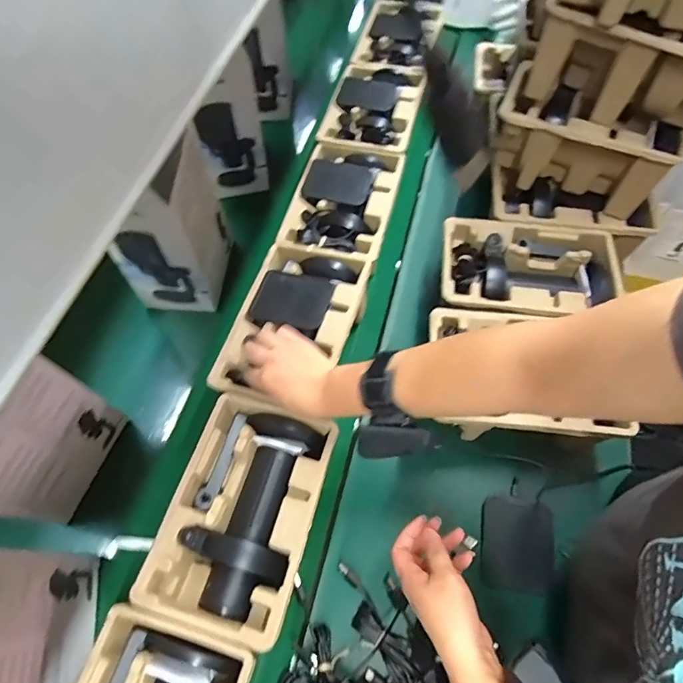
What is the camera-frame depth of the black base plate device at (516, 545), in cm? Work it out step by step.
Opposite edges: (515, 497), (515, 592)
True span across the line of sight: about 11.1 cm
Span in the image = 592 - 497 = 95 px
Focal length: about 460 px
Distance from the camera = focal length * true span / span in the image = 460 * 11.1 / 95 = 53.7 cm
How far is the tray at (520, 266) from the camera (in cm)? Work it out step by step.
Opposite edges: (441, 262), (622, 280)
True span across the line of sight: about 24.5 cm
Span in the image = sqrt((622 - 441)^2 + (280 - 262)^2) = 182 px
Distance from the camera = focal length * true span / span in the image = 460 * 24.5 / 182 = 61.9 cm
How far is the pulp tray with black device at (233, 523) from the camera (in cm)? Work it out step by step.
Opposite edges: (275, 406), (191, 625)
True span across the line of sight: about 25.5 cm
Span in the image = sqrt((275 - 191)^2 + (625 - 406)^2) = 235 px
Distance from the camera = focal length * true span / span in the image = 460 * 25.5 / 235 = 49.9 cm
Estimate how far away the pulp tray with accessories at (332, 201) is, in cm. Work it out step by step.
Opposite edges: (351, 145), (329, 250)
True span across the line of sight: about 16.3 cm
Span in the image = sqrt((351 - 329)^2 + (250 - 145)^2) = 107 px
Distance from the camera = focal length * true span / span in the image = 460 * 16.3 / 107 = 70.1 cm
